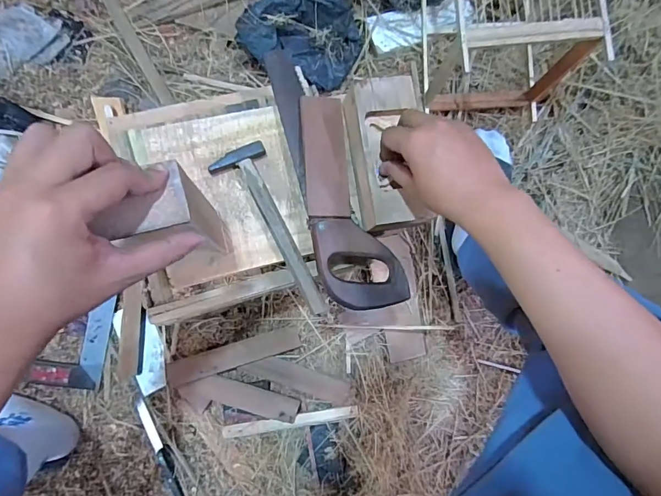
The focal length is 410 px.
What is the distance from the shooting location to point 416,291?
772 mm

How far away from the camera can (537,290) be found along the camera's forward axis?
0.332m

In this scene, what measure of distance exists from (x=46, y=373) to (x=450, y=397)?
0.735m

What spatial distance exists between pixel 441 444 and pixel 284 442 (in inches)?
11.71

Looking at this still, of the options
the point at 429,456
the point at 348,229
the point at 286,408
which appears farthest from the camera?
the point at 429,456

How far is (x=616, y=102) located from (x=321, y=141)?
0.618 metres

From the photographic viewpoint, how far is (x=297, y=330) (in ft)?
2.385

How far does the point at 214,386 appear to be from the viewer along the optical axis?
69.2cm

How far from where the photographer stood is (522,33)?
58.2 cm

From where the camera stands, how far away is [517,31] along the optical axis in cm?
58.2

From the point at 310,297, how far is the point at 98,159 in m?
0.270

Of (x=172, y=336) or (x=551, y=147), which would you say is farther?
(x=551, y=147)

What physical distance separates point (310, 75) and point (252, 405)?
617 millimetres

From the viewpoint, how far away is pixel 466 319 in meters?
0.810

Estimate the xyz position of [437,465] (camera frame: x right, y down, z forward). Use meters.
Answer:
(0.198, 0.402, 0.756)

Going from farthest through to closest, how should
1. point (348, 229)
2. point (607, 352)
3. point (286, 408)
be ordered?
point (286, 408) → point (348, 229) → point (607, 352)

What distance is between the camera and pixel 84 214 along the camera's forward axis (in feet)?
0.824

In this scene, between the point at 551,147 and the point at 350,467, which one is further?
the point at 551,147

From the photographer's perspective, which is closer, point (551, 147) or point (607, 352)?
point (607, 352)

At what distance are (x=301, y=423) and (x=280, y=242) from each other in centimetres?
36.6

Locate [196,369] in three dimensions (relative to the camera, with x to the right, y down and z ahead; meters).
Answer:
(-0.230, 0.208, 0.702)

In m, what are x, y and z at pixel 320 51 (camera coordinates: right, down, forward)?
(-0.020, -0.383, 0.796)

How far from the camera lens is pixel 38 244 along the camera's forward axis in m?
0.242
